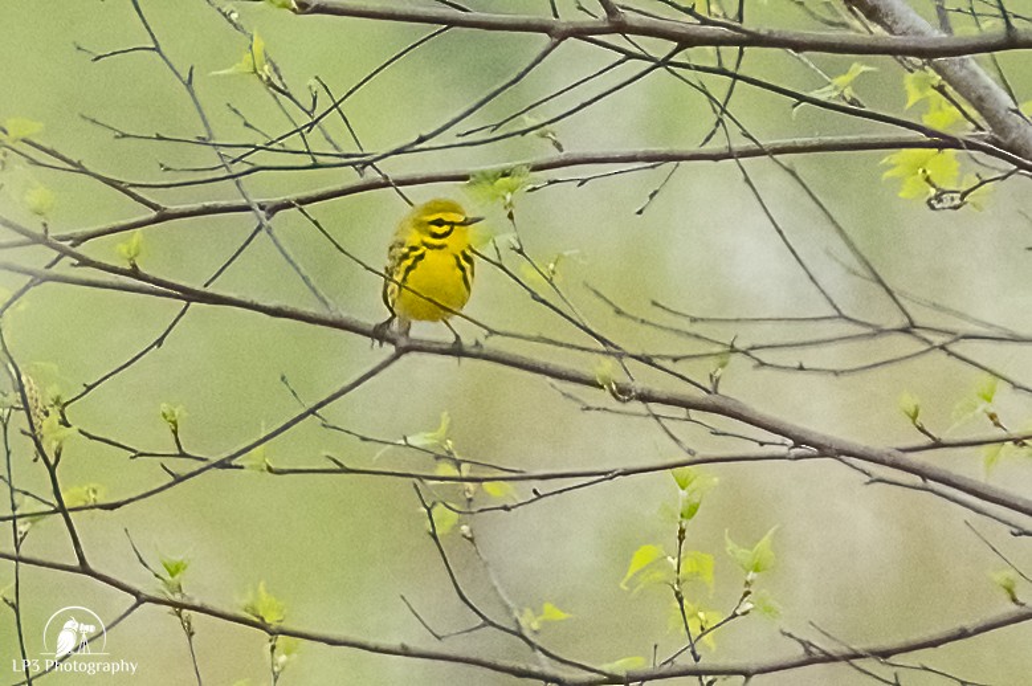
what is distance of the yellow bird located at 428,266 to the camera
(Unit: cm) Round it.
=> 91 cm
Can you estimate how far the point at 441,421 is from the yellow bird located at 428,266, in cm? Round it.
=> 9 cm
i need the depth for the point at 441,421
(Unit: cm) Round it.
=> 92 cm
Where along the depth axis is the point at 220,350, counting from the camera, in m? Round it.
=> 0.93 m
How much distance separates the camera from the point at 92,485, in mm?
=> 902 mm
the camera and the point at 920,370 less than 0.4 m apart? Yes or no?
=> No
